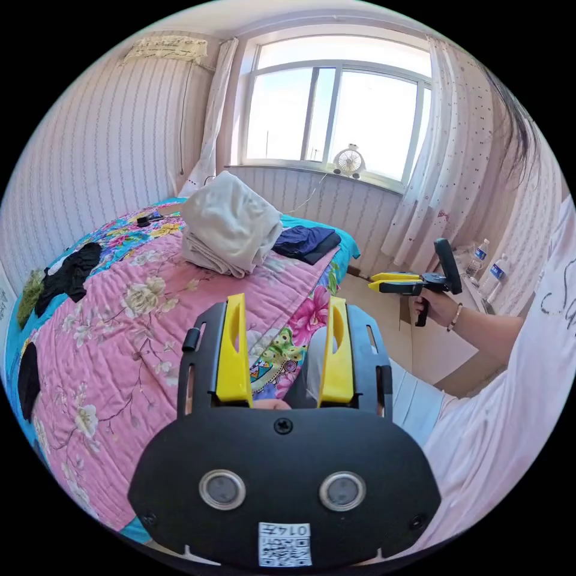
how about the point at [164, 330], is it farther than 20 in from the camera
no
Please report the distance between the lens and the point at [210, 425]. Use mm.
43 mm
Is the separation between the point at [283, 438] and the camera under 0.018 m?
no
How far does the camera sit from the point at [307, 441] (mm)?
41 mm
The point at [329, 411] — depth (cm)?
4.9 cm
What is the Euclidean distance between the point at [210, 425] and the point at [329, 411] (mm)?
41 mm
